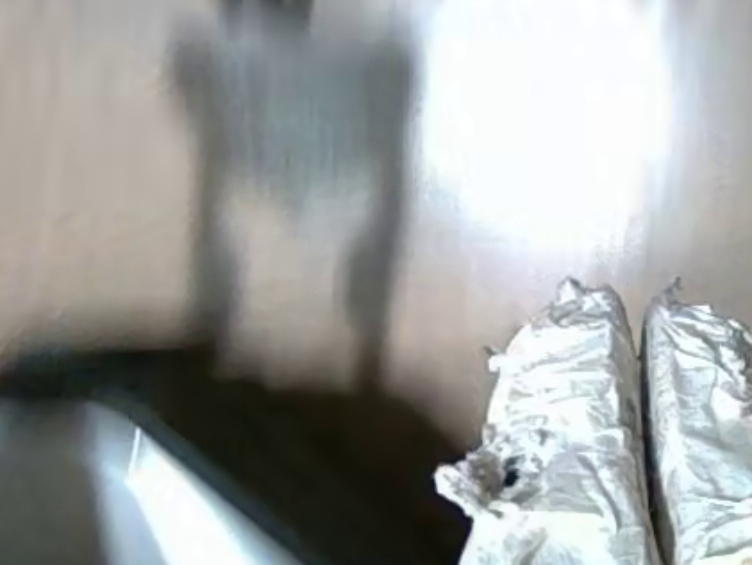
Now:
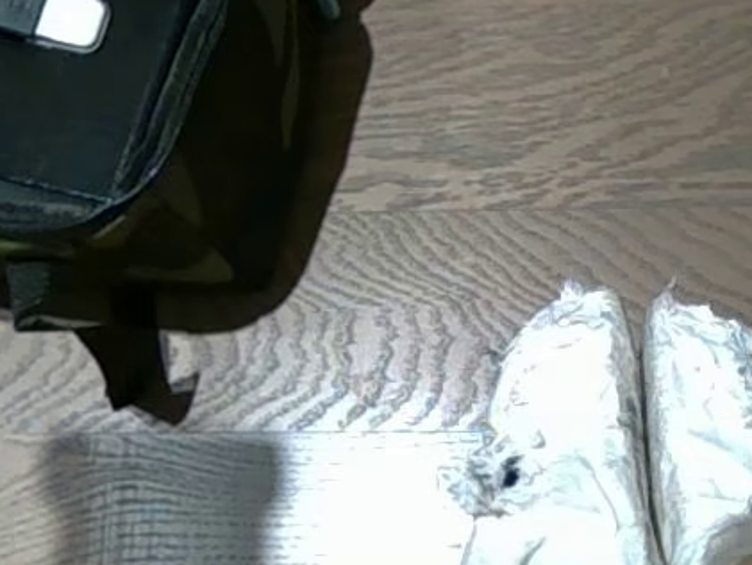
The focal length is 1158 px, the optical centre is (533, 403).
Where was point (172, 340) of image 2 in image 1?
out of view
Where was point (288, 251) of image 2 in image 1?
out of view
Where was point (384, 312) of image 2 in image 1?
out of view
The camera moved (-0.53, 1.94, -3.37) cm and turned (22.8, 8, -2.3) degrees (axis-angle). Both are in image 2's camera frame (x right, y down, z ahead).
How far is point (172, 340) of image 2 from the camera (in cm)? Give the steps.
In image 1: out of view, so can't triangulate
Depth by eye ≈ 67.0 cm
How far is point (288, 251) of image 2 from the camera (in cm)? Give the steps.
In image 1: out of view, so can't triangulate
Depth by eye ≈ 67.8 cm
